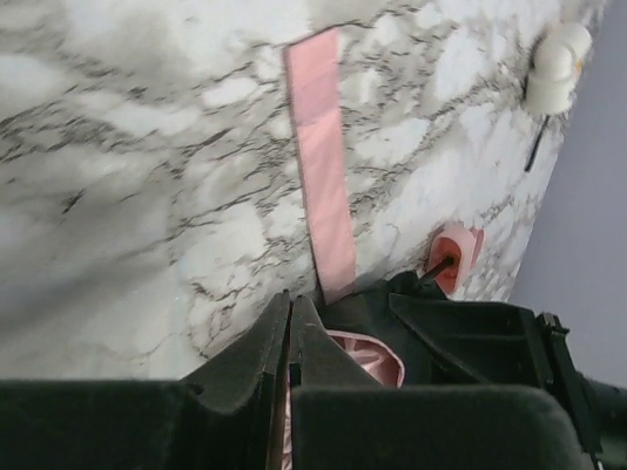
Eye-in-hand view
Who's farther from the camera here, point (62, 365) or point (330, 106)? point (330, 106)
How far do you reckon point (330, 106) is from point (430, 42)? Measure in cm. 8.8 cm
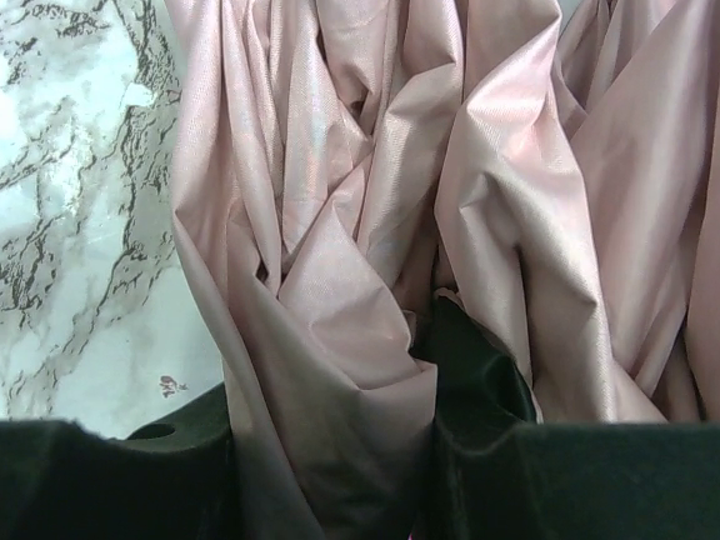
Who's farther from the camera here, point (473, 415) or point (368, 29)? point (368, 29)
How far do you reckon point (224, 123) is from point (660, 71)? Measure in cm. 8.7 cm
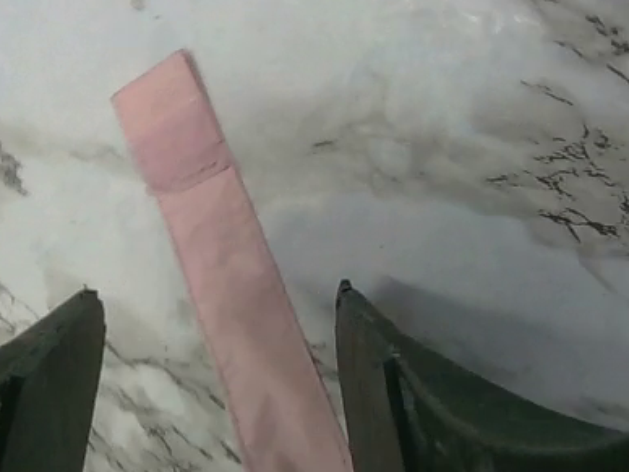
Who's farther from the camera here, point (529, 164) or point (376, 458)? point (529, 164)
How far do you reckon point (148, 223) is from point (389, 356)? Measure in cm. 10.8 cm
